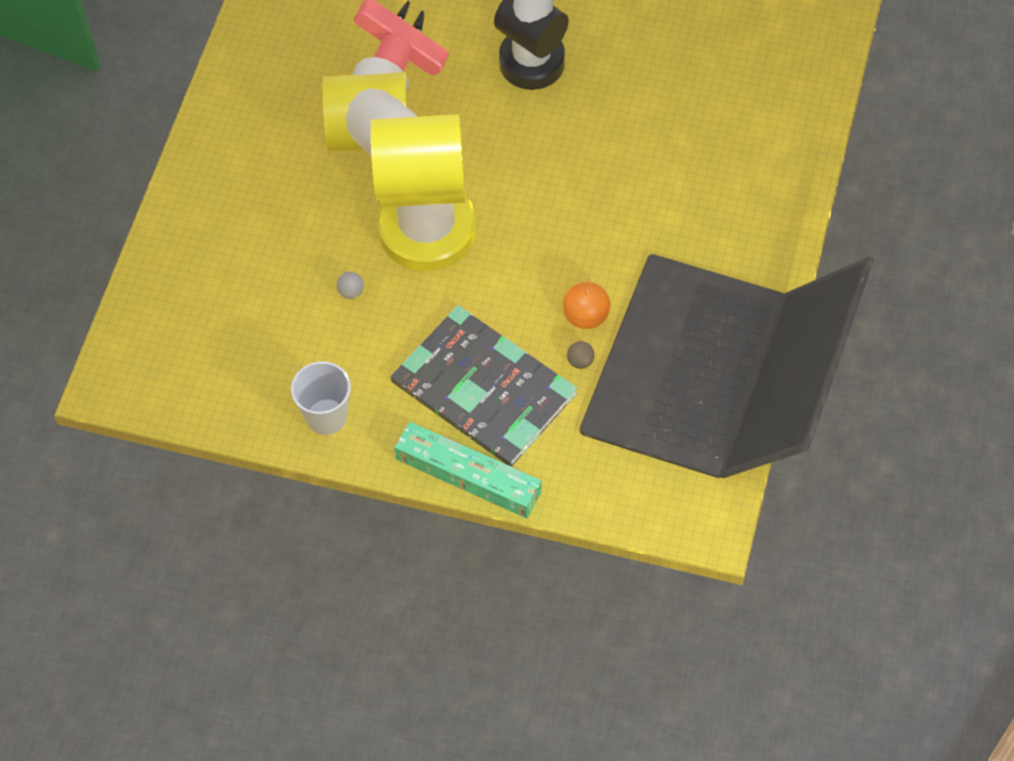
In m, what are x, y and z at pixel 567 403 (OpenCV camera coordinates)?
(0.086, 0.033, 3.228)

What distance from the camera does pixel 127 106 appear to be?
4.408 m

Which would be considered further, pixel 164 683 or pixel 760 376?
pixel 164 683

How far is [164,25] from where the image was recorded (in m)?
4.500

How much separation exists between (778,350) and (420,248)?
0.543 metres

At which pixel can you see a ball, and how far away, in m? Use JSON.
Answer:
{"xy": [580, 355], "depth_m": 3.224}

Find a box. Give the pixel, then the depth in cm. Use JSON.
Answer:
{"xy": [467, 470], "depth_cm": 313.9}

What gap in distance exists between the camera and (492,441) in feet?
10.448

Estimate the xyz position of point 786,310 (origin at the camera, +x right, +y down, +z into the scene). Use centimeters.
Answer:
(40.1, -10.0, 325.9)

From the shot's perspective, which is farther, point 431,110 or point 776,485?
point 776,485

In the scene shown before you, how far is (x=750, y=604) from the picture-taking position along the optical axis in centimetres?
387.7

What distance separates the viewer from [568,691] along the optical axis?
3.810 meters

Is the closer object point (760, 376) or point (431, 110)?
point (760, 376)

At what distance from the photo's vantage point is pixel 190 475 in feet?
13.192

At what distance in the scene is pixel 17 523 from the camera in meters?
3.983

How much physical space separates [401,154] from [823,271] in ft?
4.539

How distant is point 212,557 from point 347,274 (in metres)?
0.842

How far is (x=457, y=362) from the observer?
3.247 meters

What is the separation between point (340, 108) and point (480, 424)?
499 millimetres
